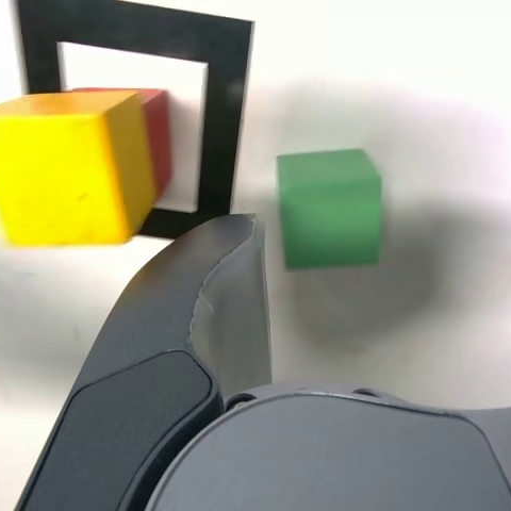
Looking at the green cube seen at (331, 188), how wide is it?
3.9 centimeters

